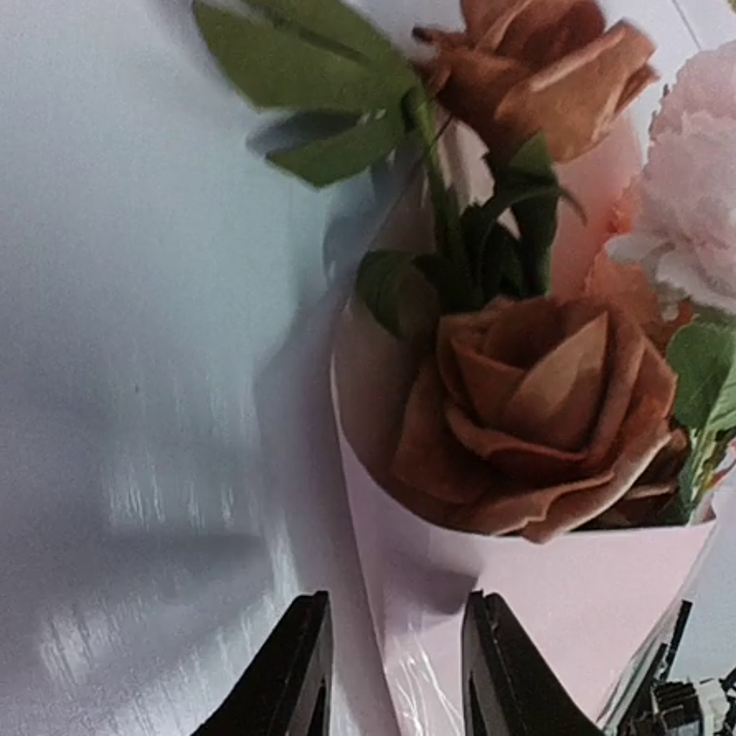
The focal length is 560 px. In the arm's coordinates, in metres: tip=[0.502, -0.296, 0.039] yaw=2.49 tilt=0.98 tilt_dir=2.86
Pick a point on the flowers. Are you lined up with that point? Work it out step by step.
Flowers: pixel (543, 405)
Where the gripper would land if it went straight down: (303, 568)
Error right in the image: about 0.015 m
Error up in the image: about 0.039 m
Image right, in the arm's axes = (cos(yaw), sin(yaw)) = (cos(2.49), sin(2.49)) = (-0.795, 0.606)
Image up, in the arm's axes = (-sin(yaw), cos(yaw)) = (-0.606, -0.795)
Move = error right * image right + error up * image up = 0.015 * (-0.795, 0.606) + 0.039 * (-0.606, -0.795) = (-0.036, -0.022) m
New position = tip + move = (0.502, -0.296) + (-0.036, -0.022) = (0.466, -0.318) m
Distance to move = sqrt((-0.036)^2 + (-0.022)^2) = 0.042 m
Lined up (within 0.02 m)? 0.042 >= 0.02, so no
